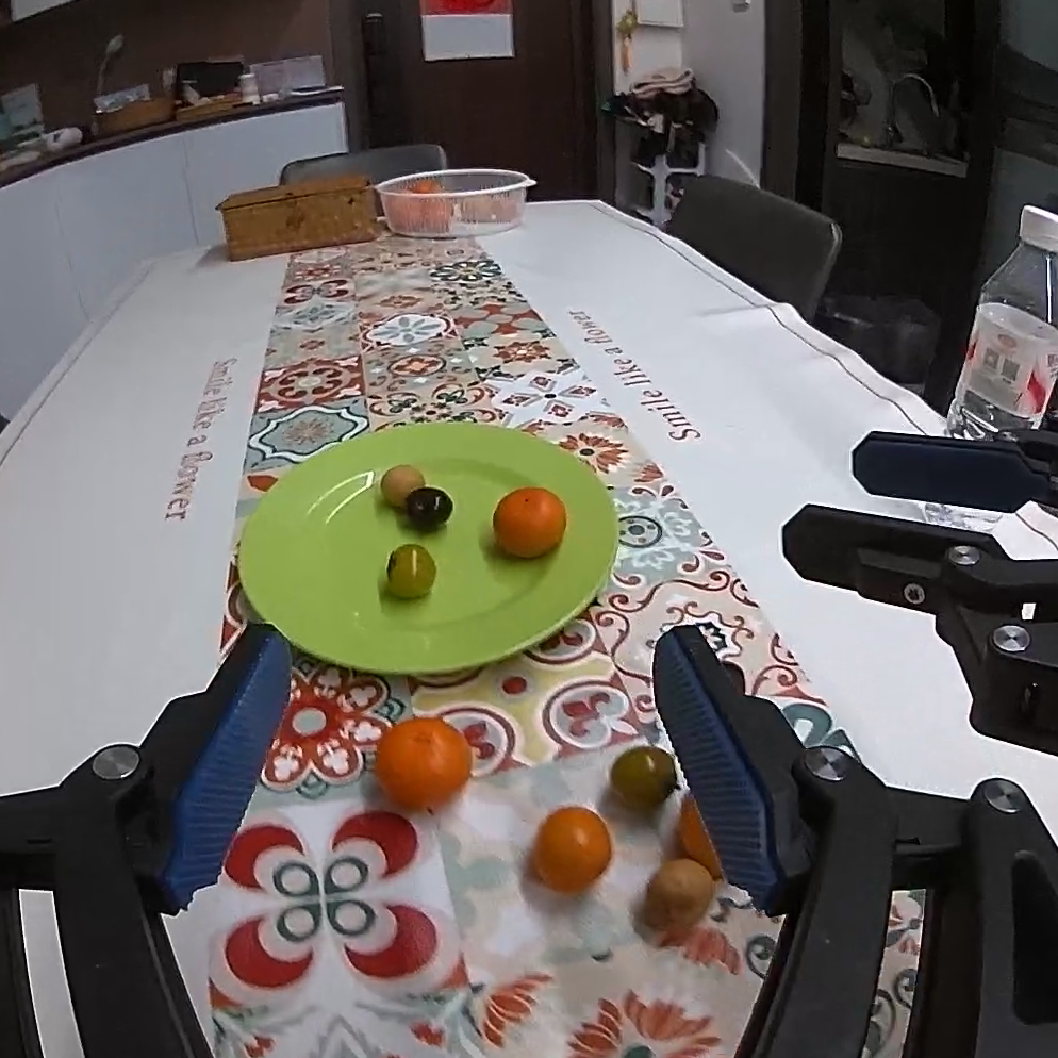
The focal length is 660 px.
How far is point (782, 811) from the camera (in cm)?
6.8
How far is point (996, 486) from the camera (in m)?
0.131
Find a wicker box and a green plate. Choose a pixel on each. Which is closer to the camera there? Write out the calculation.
Wicker box: pixel (275, 220), depth ~ 97.8 cm
Green plate: pixel (321, 538), depth ~ 39.1 cm
Depths: 39.1 < 97.8
Closer to the camera: green plate
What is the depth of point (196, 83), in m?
1.718
